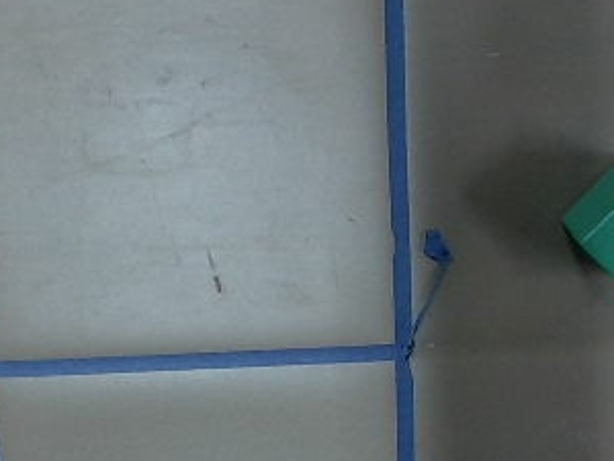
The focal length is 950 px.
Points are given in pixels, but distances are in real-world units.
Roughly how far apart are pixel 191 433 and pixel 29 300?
0.12 m

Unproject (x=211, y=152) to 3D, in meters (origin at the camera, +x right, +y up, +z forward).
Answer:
(-0.050, 0.042, 0.509)

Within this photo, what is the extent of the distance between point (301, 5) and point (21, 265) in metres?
0.21

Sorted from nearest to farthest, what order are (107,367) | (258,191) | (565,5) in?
1. (565,5)
2. (258,191)
3. (107,367)

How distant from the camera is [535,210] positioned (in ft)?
1.66

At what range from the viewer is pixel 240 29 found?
0.49m

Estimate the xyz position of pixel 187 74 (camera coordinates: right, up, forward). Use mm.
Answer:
(-62, 81, 497)

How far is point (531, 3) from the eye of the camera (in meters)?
0.48

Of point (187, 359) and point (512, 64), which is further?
point (187, 359)

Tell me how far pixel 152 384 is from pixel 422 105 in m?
0.22

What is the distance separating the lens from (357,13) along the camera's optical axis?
0.48 metres

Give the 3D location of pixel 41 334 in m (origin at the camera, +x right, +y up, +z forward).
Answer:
(-0.146, -0.057, 0.543)

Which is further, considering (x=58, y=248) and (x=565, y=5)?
(x=58, y=248)

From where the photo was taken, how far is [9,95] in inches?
19.91

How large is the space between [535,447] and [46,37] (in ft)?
1.15

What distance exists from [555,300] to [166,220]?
0.714 feet

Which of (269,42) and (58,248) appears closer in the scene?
(269,42)

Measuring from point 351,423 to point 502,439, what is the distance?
8.8 cm

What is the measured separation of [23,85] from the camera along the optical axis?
504 mm

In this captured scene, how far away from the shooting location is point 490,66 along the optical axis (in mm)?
487

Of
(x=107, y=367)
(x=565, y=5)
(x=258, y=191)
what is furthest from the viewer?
(x=107, y=367)

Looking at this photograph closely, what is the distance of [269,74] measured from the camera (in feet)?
1.62

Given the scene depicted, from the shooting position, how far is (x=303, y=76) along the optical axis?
49.4 cm
